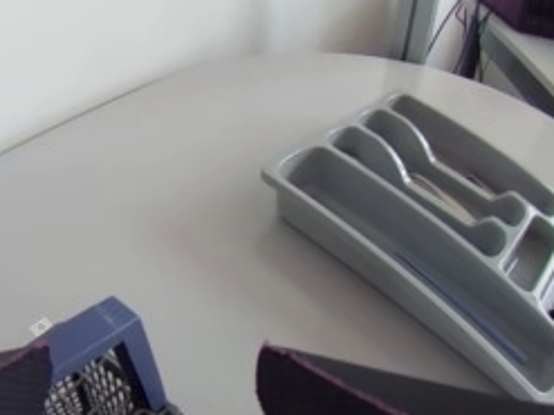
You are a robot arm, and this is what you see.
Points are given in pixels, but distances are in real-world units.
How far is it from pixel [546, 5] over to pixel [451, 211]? 893mm
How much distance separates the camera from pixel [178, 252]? 488mm
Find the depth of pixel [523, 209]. 531mm
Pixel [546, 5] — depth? 1086mm
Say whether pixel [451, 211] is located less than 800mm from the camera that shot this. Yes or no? yes
